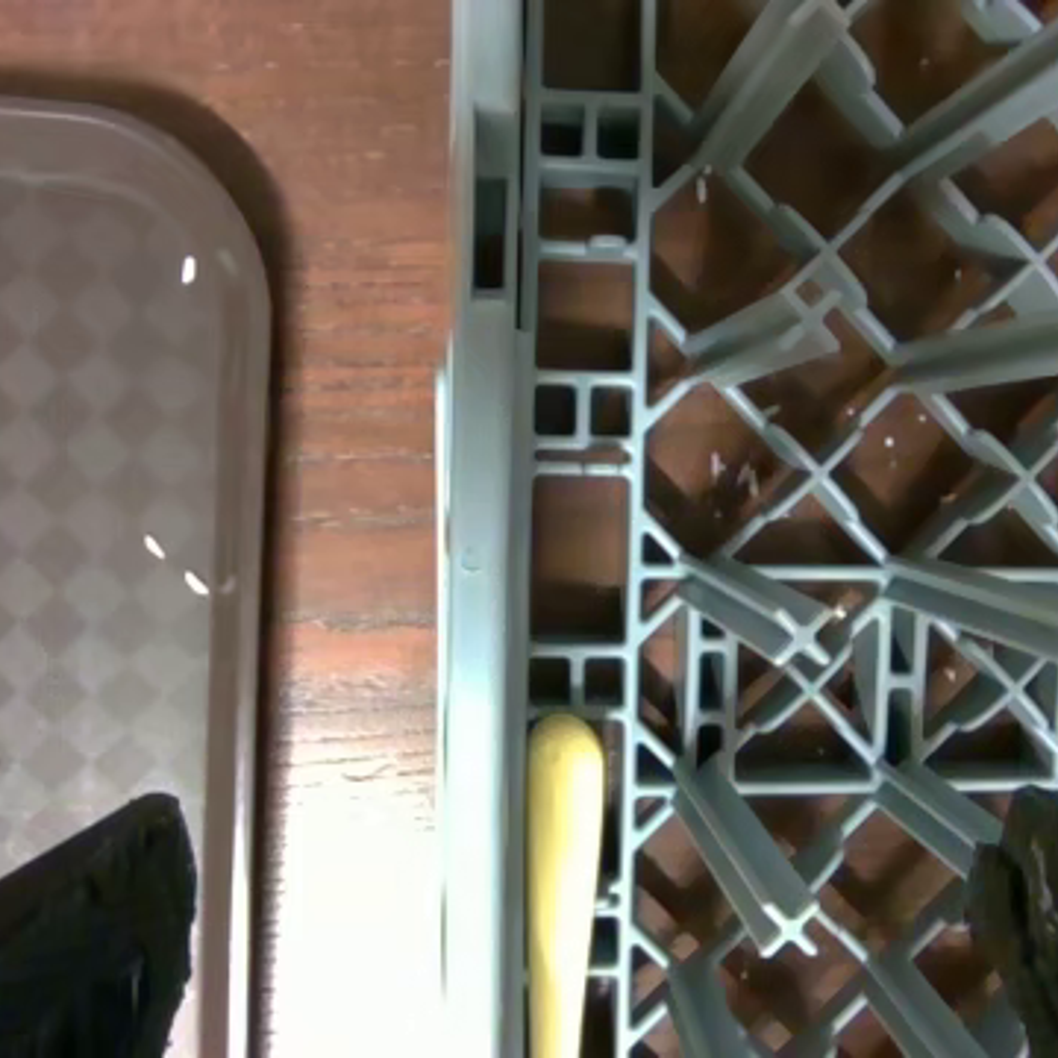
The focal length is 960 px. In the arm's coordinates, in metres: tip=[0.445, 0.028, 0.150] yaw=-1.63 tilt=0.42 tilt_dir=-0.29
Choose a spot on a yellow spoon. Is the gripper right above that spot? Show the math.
Yellow spoon: pixel (562, 747)
Where the gripper would land: (537, 722)
Error right in the image ~ 0.010 m
Error up in the image ~ -0.021 m
Image right, in the arm's axes = (cos(yaw), sin(yaw)) = (cos(-1.63), sin(-1.63)) = (-0.059, -0.998)
Image up, in the arm's axes = (-sin(yaw), cos(yaw)) = (0.998, -0.059)
Move = error right * image right + error up * image up = 0.010 * (-0.059, -0.998) + (-0.021) * (0.998, -0.059) = (-0.022, -0.009) m
Goal = tip + move = (0.445, 0.028) + (-0.022, -0.009) = (0.423, 0.019) m
Distance to move = sqrt((-0.022)**2 + (-0.009)**2) = 0.024 m
Lined up (within 0.02 m)? 0.024 >= 0.02, so no
